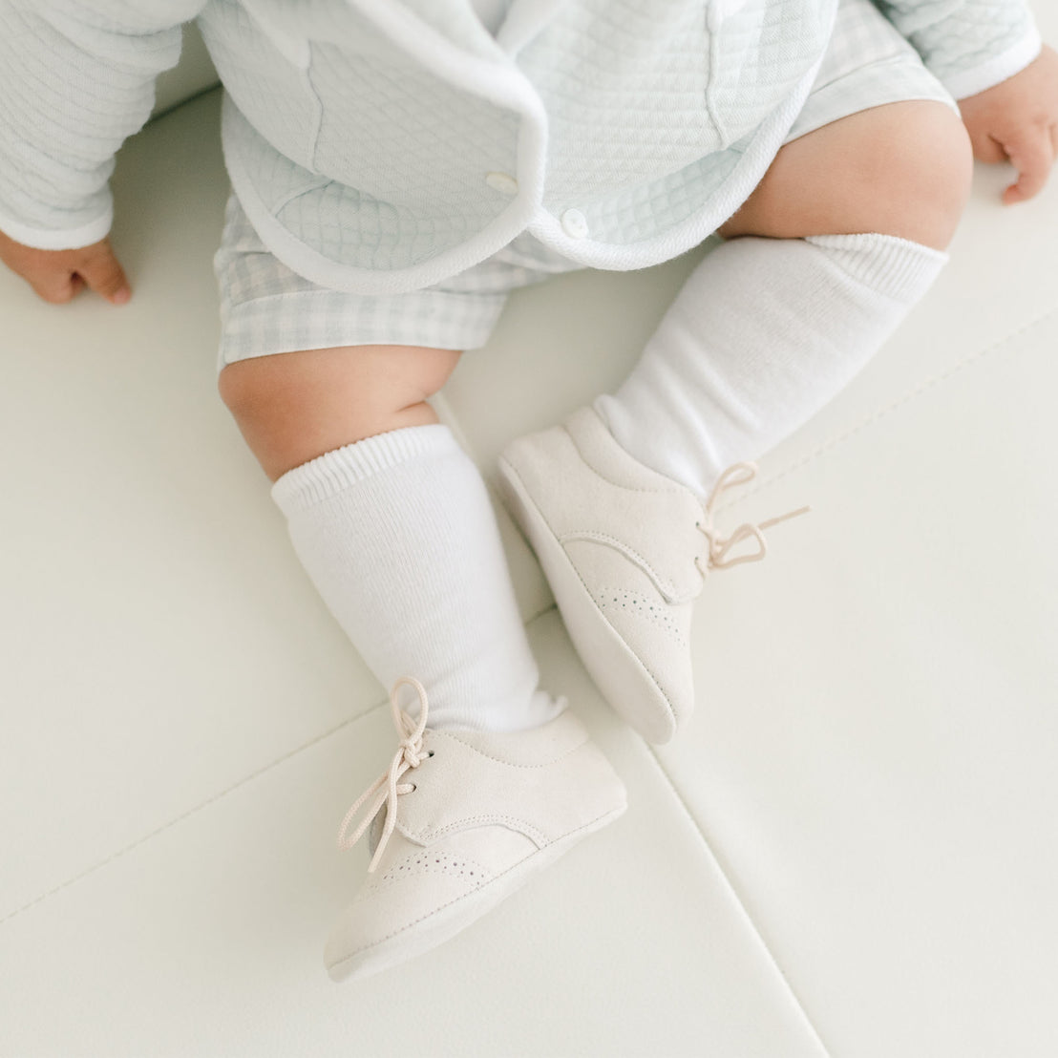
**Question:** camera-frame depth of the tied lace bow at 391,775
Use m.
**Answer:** 0.473 m

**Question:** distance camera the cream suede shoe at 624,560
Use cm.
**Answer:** 49.2 cm

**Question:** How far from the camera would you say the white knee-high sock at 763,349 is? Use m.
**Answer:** 0.498 m

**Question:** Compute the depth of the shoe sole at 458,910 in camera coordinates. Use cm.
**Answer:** 46.1 cm

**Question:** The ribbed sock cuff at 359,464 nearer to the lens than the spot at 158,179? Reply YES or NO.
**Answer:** YES

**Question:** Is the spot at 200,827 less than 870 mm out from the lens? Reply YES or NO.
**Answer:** YES

